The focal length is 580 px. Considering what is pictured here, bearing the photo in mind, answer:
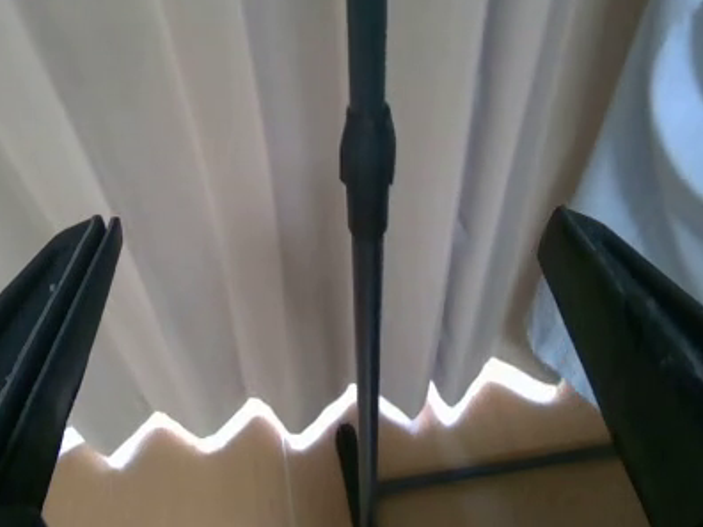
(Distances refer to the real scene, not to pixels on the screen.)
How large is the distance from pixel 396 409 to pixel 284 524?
286 mm

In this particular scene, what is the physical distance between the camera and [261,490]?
100.6 centimetres

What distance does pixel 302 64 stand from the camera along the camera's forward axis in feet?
1.609

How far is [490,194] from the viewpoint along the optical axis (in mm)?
637

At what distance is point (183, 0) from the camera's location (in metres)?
0.412

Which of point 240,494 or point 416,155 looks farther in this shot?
point 240,494

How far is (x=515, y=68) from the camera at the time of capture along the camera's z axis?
0.529 metres

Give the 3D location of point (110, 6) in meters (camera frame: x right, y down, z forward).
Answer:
(-0.179, -0.192, 0.405)

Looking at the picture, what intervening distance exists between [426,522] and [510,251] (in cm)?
52.1

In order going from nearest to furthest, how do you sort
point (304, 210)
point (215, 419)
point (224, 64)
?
1. point (224, 64)
2. point (304, 210)
3. point (215, 419)

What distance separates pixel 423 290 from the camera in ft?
2.439

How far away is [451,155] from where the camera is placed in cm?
58.2

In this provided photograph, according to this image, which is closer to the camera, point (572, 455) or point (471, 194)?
point (471, 194)

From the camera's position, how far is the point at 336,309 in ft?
2.576

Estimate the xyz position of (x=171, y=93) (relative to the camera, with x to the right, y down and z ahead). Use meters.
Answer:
(-0.151, -0.144, 0.465)

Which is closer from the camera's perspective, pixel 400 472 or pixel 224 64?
pixel 224 64

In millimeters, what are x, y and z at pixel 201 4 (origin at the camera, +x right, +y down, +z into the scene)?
(-114, -197, 420)

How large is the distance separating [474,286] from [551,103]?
26.1 cm

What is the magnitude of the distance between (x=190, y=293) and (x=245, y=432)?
48.5 cm

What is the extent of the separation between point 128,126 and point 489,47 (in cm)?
32.0

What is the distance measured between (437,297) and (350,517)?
46.1cm

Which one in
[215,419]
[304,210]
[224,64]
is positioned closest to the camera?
[224,64]

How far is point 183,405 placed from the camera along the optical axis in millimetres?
899
